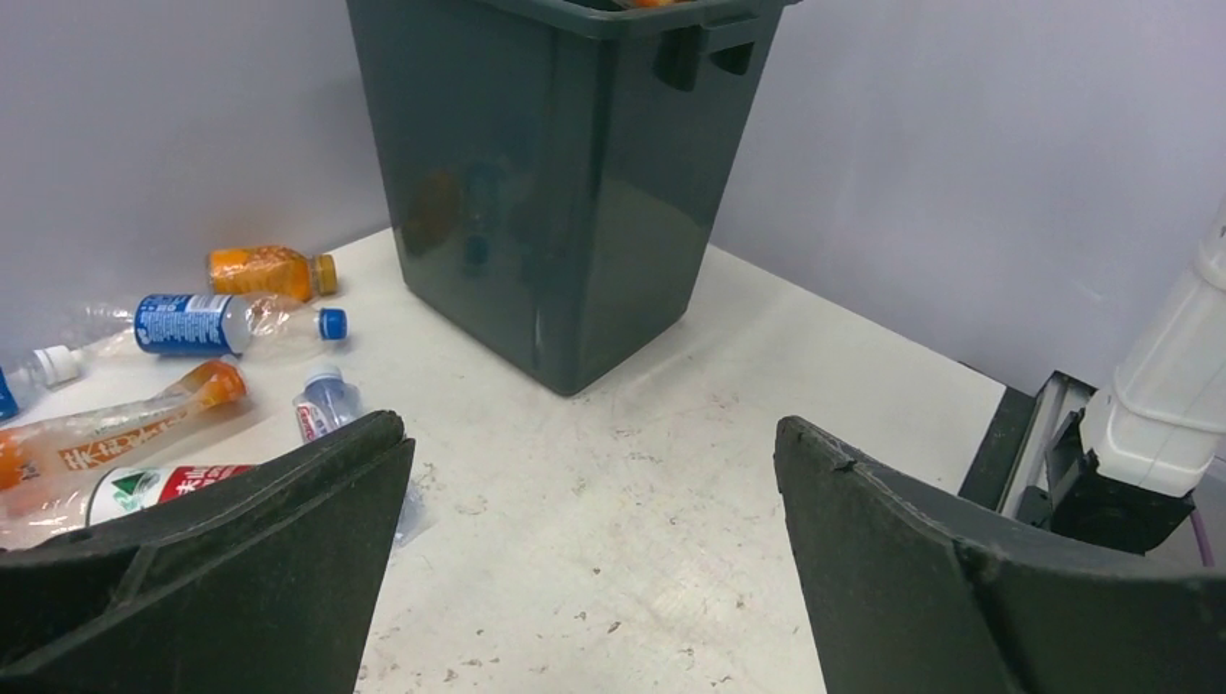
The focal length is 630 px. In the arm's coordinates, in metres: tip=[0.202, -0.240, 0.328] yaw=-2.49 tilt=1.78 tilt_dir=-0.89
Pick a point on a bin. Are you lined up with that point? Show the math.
Bin: pixel (579, 188)
Spot straight below the gripper: below the image
Offset right in the image ≈ -0.011 m
Offset up in the image ≈ 0.306 m
Image right, in the arm's axes = (cos(yaw), sin(yaw)) = (cos(-2.49), sin(-2.49)) = (-0.795, -0.606)
Image up, in the arm's axes = (-sin(yaw), cos(yaw)) = (0.606, -0.795)
Move = offset right * image right + offset up * image up = -0.011 * (-0.795, -0.606) + 0.306 * (0.606, -0.795) = (0.194, -0.237) m
Target = tip + move = (0.202, -0.240) + (0.194, -0.237) = (0.396, -0.477) m
Distance to move = sqrt(0.194^2 + (-0.237)^2) = 0.306 m
Lined up (within 0.02 m)? 0.306 >= 0.02, so no
